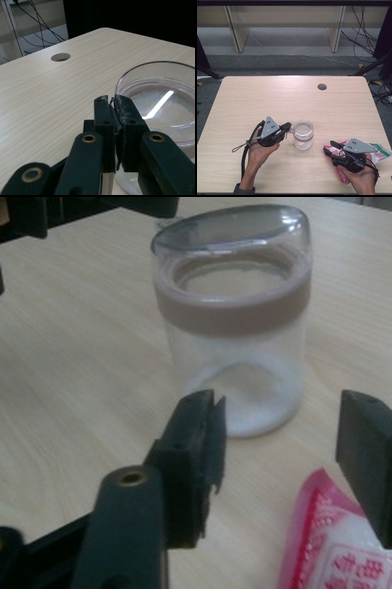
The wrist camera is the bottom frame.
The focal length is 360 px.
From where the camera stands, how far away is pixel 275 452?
0.662 ft

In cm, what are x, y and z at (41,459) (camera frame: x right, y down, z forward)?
(-9.1, 4.0, 22.4)

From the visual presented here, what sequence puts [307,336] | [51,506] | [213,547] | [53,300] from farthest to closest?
1. [53,300]
2. [307,336]
3. [51,506]
4. [213,547]

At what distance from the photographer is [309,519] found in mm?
150

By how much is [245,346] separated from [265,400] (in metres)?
0.042

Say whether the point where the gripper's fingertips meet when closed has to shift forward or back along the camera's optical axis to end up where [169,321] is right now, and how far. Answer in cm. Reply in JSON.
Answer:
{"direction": "forward", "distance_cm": 6.5}

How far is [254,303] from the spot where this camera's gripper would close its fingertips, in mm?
61

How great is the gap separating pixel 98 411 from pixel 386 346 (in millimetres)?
214

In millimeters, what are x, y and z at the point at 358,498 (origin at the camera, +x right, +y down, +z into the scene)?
(40, 26, 83)

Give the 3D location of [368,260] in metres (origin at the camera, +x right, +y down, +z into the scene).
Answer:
(0.183, -0.142, 0.354)

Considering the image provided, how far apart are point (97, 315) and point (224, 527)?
9.29 inches

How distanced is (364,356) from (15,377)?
263 millimetres

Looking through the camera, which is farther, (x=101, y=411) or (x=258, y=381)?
(x=101, y=411)

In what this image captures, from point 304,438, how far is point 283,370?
0.048 metres

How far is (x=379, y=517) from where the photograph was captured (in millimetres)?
72

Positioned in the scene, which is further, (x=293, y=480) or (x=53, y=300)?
(x=53, y=300)

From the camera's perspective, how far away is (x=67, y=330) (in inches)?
12.79

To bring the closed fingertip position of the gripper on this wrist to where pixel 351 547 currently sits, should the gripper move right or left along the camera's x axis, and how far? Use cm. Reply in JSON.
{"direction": "right", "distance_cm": 3.3}

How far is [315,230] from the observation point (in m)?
0.424

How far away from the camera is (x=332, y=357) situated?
0.253 metres

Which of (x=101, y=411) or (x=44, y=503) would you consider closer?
(x=44, y=503)

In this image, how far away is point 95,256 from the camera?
0.436m

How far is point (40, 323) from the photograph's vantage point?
34.0 centimetres

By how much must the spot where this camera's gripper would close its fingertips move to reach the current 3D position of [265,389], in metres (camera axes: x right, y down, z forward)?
(0.013, -0.011, 0.076)

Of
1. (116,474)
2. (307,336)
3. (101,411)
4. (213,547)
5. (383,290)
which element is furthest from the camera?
(383,290)

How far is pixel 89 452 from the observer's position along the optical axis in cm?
22.2

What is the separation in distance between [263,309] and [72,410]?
0.158 meters
